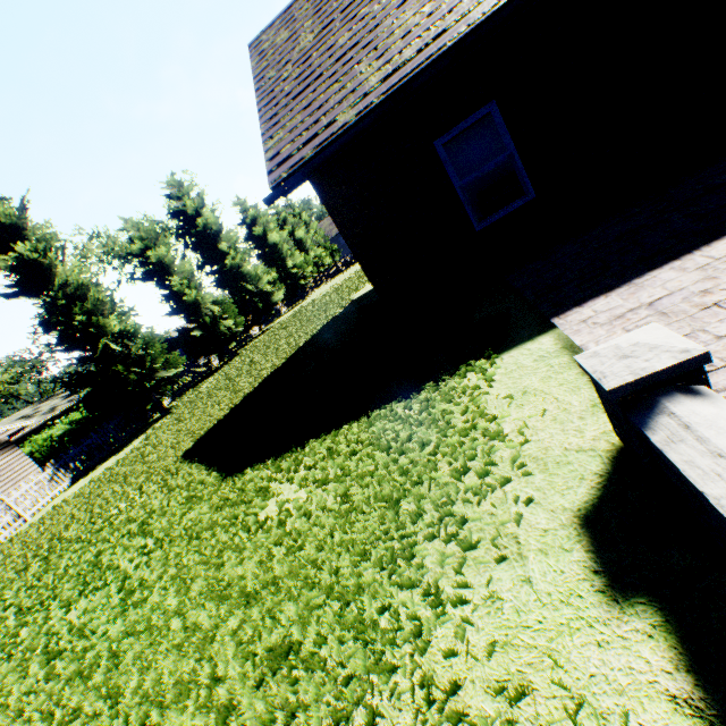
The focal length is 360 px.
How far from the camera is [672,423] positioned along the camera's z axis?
1.65 metres

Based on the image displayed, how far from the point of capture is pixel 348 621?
229cm

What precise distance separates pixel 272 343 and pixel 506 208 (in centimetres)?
1362

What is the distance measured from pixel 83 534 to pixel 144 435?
945cm

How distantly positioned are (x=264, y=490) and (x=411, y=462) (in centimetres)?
204

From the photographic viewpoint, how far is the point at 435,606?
2113 mm

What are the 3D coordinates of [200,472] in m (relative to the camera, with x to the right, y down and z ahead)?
(-2.86, 1.92, 6.37)

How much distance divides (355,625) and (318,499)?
5.08 ft

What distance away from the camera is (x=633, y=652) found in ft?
5.03

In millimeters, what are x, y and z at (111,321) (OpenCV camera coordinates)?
(-11670, -1923, 16859)

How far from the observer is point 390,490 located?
3145 mm

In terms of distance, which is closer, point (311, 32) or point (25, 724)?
point (25, 724)

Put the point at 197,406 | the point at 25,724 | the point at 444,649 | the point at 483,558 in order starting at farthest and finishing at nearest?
the point at 197,406 > the point at 25,724 > the point at 483,558 > the point at 444,649

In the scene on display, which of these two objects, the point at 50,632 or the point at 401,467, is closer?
the point at 401,467

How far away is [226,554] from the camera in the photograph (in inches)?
145

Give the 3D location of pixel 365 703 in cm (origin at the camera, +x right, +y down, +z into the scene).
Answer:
(1, 175, 186)

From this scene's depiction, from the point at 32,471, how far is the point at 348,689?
2637cm

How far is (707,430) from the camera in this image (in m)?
1.50

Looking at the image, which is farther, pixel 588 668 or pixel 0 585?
pixel 0 585

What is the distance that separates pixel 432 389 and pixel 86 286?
18.7m

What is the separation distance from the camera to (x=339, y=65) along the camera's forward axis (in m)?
6.70

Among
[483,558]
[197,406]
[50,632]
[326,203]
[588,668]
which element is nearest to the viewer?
[588,668]

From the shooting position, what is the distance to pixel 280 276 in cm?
3884
